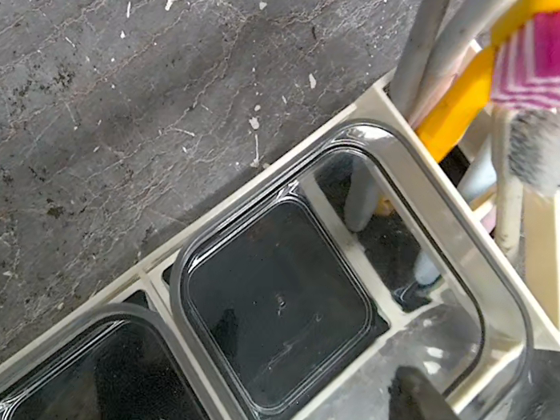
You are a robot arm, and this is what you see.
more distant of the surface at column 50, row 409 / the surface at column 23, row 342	The surface at column 23, row 342
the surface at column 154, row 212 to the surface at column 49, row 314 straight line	5.7 cm
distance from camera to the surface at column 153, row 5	25.3 cm
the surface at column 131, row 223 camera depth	24.0 cm
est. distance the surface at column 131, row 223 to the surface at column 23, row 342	6.1 cm
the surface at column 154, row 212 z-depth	24.3 cm
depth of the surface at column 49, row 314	22.9 cm
